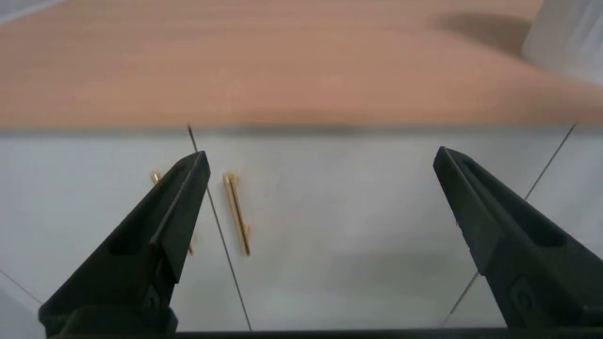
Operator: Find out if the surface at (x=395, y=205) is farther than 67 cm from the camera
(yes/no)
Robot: No.
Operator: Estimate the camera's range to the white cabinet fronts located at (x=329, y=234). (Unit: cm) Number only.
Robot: 42.6
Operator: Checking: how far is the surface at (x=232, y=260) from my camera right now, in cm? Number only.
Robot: 47.2
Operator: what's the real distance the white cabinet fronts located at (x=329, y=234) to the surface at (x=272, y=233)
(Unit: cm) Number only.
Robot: 7.9
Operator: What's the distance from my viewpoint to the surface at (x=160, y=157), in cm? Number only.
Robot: 32.2
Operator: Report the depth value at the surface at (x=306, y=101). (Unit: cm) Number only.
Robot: 29.9
